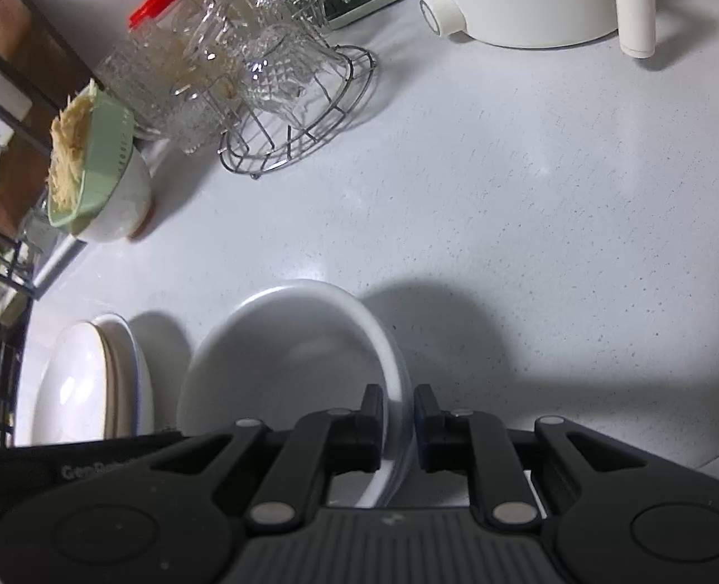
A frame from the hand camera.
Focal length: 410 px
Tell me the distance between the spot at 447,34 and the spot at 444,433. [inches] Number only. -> 11.9
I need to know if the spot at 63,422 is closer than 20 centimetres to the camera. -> no
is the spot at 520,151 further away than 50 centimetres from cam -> no
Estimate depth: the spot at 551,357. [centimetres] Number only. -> 16.8
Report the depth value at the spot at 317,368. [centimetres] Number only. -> 18.7
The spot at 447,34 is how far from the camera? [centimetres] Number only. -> 27.5
